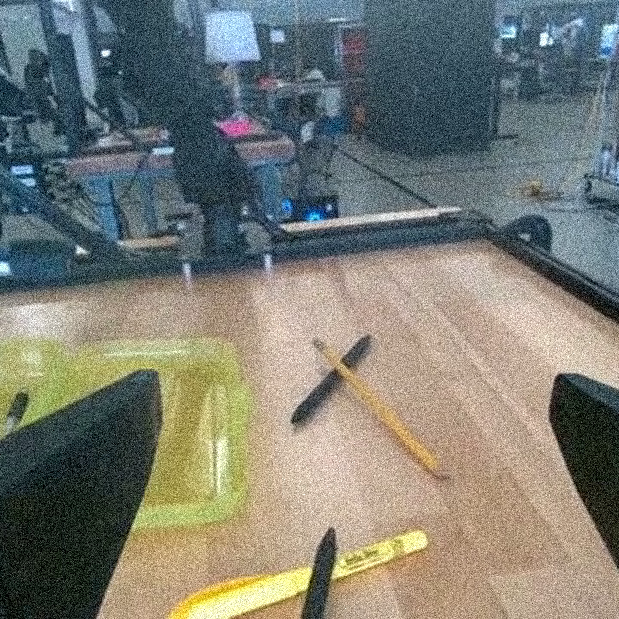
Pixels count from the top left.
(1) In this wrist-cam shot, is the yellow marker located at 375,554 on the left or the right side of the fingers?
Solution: right
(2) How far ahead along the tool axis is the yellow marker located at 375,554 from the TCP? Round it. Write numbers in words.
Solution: thirteen centimetres
